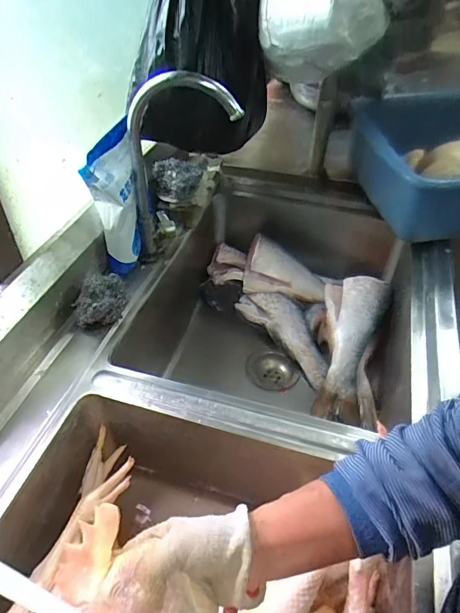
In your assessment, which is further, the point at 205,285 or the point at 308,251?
the point at 308,251

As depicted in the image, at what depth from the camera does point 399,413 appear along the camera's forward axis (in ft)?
2.528

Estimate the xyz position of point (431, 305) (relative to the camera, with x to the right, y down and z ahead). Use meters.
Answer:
(0.322, -0.002, 0.698)

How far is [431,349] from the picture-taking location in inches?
24.53

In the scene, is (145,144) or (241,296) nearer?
(145,144)

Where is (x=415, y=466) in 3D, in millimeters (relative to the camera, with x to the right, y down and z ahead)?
(140, 121, 331)

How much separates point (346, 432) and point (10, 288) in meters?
0.452

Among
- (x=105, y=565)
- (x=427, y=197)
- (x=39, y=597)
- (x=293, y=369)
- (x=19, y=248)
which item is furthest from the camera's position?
(x=293, y=369)

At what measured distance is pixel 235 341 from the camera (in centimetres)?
102.3

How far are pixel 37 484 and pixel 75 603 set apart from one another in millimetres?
290

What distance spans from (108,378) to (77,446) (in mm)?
114

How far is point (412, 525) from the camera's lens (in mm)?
324

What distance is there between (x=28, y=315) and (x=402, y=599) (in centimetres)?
54.8

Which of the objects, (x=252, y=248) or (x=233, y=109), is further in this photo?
(x=252, y=248)

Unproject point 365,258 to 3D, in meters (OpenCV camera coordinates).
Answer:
(0.339, -0.120, 1.097)

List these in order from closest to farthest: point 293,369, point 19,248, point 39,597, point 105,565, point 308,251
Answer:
point 39,597, point 105,565, point 19,248, point 293,369, point 308,251

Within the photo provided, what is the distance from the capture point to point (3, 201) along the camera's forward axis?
0.540 m

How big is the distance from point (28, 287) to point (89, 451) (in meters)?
0.246

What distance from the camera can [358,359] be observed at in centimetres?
86.4

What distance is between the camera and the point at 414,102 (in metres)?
0.990

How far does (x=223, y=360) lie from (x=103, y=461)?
46.1 centimetres

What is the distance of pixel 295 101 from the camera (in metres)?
1.561

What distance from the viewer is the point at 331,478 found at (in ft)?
1.175
